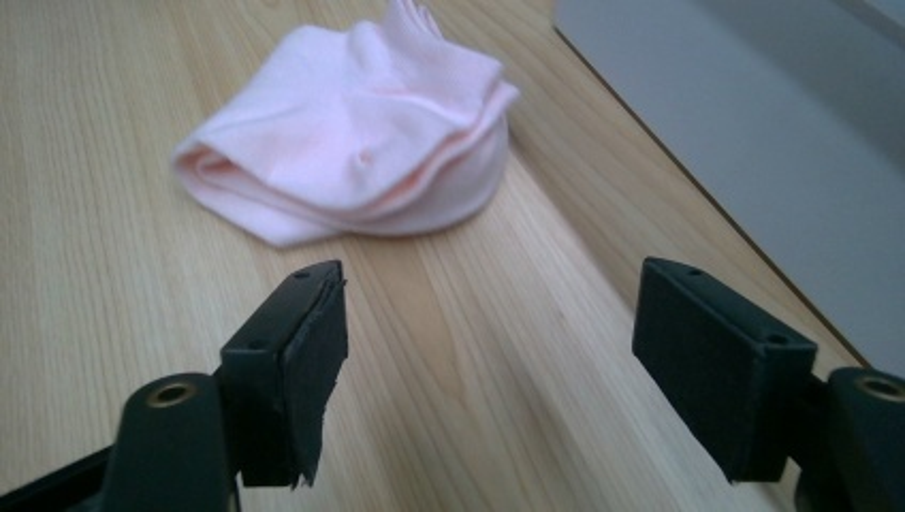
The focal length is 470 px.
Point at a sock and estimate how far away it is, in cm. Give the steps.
Pixel: (353, 129)
Endpoints: (266, 240), (459, 47)
Size in the image = sqrt((459 - 266)**2 + (240 - 47)**2) = 273 px
Actual size ~ 8.8 cm
Distance = focal length * actual size / size in the image = 470 * 8.8 / 273 = 15.2 cm
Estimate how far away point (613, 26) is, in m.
0.17
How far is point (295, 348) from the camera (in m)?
0.07
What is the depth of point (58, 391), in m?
0.13
